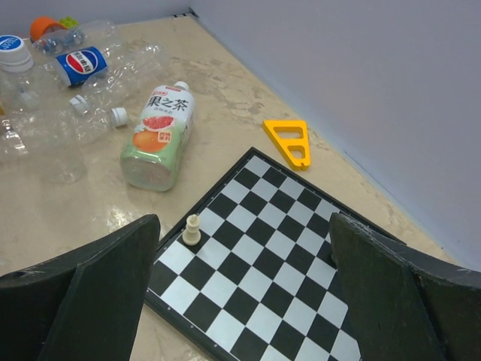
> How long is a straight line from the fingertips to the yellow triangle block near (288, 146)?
17.7 inches
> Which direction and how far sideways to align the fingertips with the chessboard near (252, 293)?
0.4 inches right
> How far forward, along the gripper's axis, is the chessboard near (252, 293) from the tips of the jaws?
2.3 inches
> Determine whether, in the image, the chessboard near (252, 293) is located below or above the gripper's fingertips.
below
